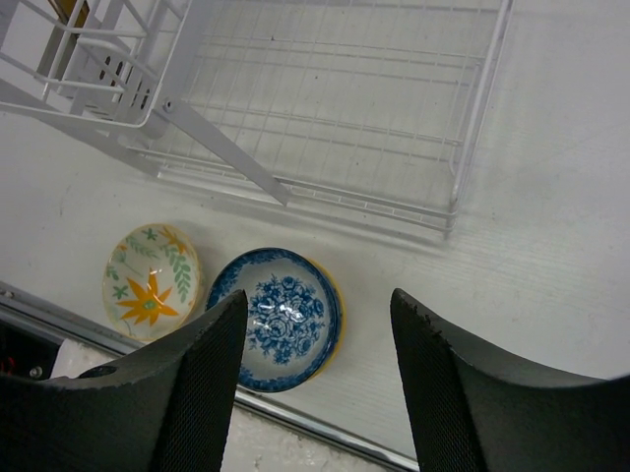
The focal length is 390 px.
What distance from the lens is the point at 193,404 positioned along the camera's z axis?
0.284ft

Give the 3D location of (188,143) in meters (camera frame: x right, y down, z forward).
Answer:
(-0.167, -0.123, 0.480)

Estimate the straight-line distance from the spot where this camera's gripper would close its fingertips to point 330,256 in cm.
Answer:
25.7

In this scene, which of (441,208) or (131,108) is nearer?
(441,208)

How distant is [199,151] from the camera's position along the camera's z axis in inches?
18.66

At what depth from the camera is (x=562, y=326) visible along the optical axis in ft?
1.115

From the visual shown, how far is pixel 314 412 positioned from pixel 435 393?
0.324 m

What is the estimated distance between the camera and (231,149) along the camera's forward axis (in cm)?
25.0

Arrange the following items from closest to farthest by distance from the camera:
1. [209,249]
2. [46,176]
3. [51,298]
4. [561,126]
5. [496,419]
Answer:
[496,419]
[561,126]
[209,249]
[51,298]
[46,176]

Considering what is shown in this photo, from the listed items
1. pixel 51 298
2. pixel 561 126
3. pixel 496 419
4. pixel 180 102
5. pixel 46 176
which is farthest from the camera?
pixel 46 176

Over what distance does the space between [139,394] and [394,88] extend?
0.422 meters

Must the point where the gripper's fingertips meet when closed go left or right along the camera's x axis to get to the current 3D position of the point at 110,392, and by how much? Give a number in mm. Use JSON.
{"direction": "left", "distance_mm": 30}

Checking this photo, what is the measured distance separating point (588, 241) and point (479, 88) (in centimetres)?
17.9

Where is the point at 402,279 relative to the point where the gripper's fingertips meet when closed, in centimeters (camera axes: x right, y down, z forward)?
(8.0, 1.9, 23.4)

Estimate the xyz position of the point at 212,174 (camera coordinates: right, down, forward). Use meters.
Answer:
(-0.132, -0.081, 0.462)

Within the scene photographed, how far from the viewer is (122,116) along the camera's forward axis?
0.458 metres

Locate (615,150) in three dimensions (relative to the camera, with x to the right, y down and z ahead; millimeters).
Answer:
(271, -84, 353)

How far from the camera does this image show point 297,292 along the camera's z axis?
36.2 cm

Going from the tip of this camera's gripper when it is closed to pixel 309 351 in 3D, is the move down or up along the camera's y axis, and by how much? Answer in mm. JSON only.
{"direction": "down", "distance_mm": 79}

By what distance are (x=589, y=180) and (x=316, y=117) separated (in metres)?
0.281

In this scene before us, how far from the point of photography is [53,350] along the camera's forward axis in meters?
0.469

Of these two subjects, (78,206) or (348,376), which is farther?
(78,206)

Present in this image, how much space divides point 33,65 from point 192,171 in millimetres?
348

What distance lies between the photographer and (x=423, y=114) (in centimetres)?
40.8

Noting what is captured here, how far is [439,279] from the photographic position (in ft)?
1.227

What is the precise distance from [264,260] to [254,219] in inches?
4.19

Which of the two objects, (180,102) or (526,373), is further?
(180,102)
